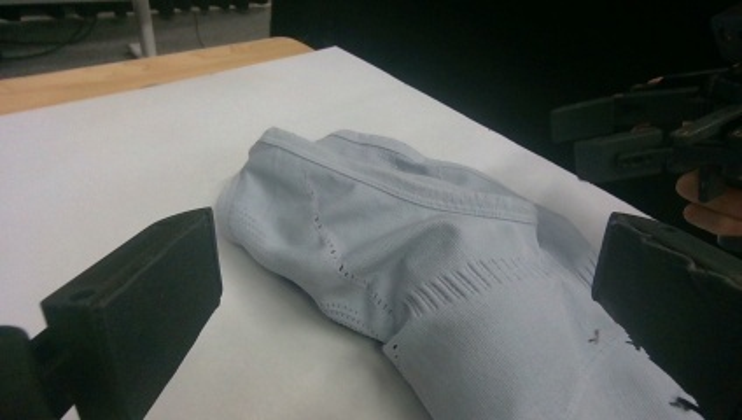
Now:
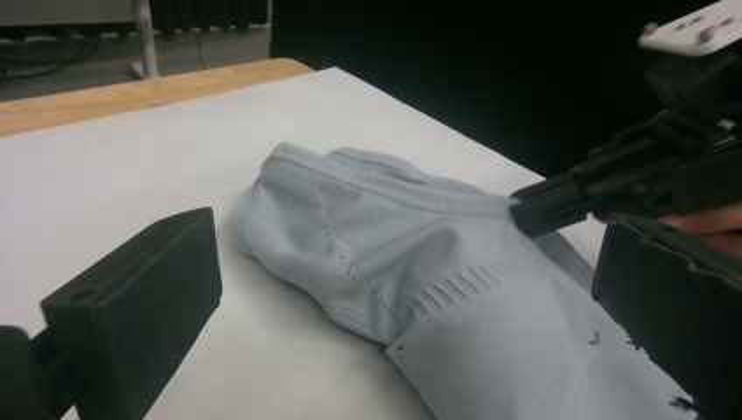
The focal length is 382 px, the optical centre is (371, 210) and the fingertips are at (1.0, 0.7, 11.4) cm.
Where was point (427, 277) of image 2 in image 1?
[424, 273]
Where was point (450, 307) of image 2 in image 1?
[448, 305]
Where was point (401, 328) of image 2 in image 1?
[397, 325]
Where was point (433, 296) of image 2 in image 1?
[430, 294]
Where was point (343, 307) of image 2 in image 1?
[337, 303]
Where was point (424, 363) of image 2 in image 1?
[420, 363]
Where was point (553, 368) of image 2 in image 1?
[557, 372]
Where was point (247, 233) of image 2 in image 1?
[234, 225]
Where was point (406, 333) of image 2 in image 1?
[402, 331]
